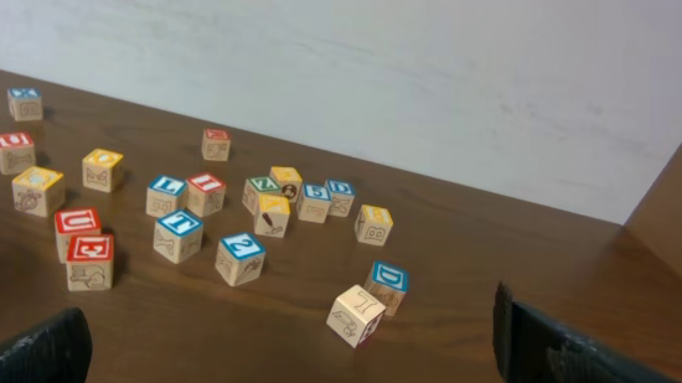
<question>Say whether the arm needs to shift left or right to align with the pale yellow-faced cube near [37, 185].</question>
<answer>Left</answer>
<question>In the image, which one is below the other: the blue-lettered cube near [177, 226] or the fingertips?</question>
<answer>The fingertips</answer>
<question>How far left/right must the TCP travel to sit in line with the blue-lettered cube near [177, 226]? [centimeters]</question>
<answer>9.4 centimeters to the left</answer>
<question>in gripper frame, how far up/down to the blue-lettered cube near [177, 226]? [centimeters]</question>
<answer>9.1 centimeters down</answer>
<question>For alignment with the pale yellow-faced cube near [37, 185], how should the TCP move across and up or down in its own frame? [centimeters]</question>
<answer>21.6 centimeters to the left, 6.1 centimeters down</answer>
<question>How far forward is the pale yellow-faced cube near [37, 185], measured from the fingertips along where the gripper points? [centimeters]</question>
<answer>24.1 centimeters</answer>
